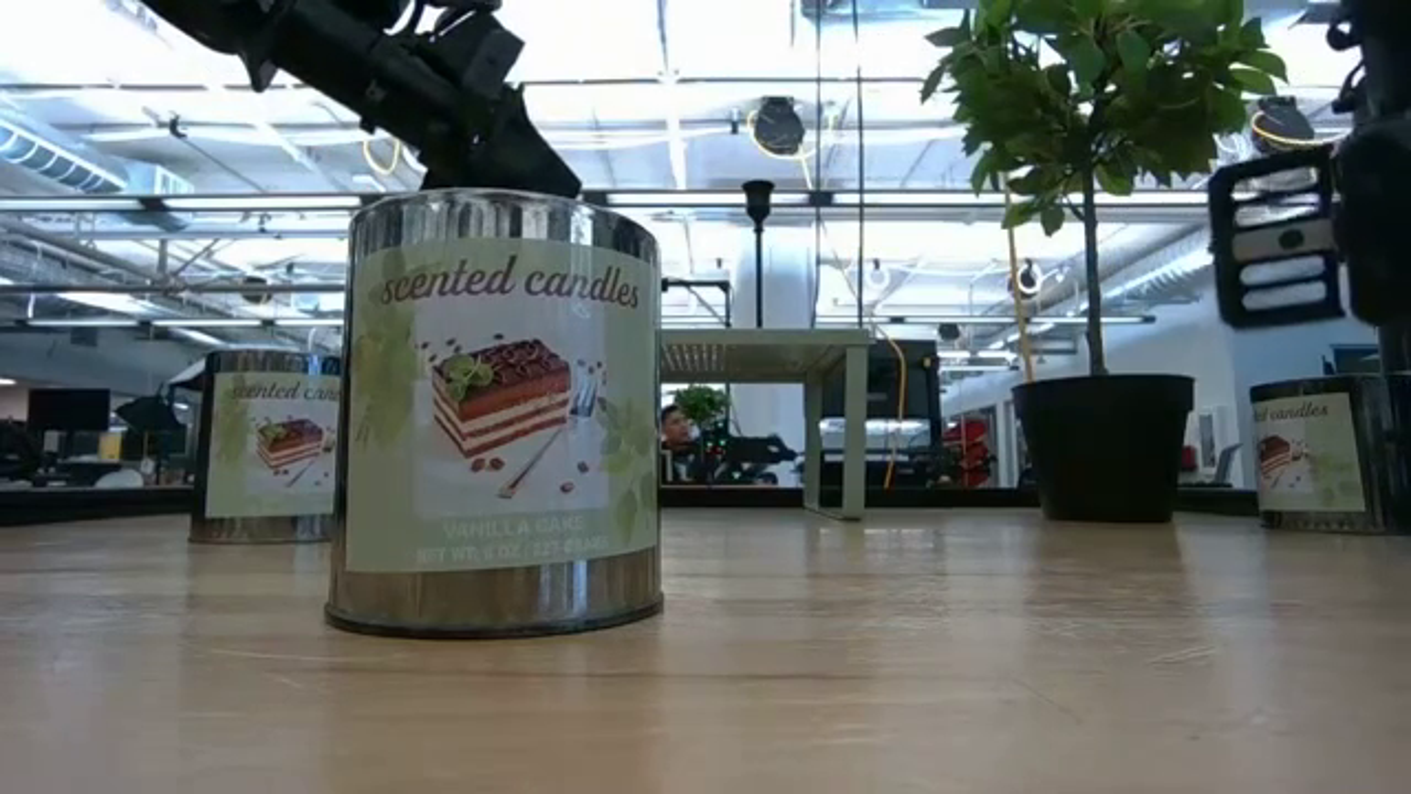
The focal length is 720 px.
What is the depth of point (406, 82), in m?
0.466
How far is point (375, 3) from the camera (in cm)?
47.7
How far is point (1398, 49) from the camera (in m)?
0.274
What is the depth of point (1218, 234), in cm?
23.5
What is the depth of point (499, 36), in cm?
43.0
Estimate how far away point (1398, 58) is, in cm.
27.4
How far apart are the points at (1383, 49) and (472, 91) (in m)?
0.425
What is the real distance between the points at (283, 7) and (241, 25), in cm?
3.9
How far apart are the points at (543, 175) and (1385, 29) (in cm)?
43.8
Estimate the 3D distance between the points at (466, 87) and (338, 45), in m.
0.105
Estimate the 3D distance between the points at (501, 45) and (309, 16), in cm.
12.5
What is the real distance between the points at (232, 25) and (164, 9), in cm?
4.8
